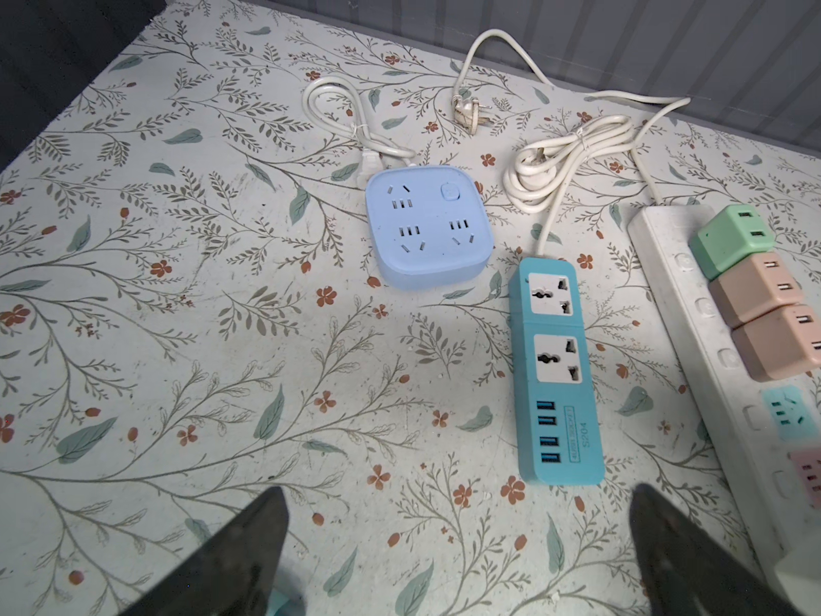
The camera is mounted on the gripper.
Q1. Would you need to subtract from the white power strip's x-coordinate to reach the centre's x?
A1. yes

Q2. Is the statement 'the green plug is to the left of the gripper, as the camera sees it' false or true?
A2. false

